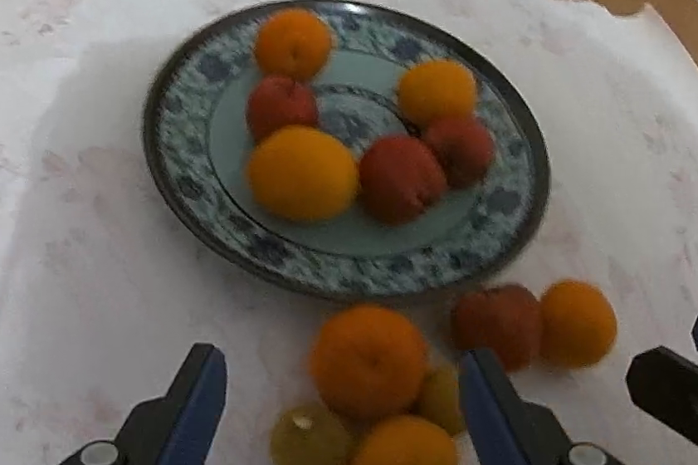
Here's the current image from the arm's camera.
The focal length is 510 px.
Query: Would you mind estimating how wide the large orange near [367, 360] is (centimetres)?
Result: I'd say 3.4 cm.
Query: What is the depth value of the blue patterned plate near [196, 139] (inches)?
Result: Somewhere near 8.0 in.
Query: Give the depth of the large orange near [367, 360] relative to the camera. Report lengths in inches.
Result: It's 5.5 in away.
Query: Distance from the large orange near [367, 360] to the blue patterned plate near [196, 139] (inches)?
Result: It's about 4.6 in.
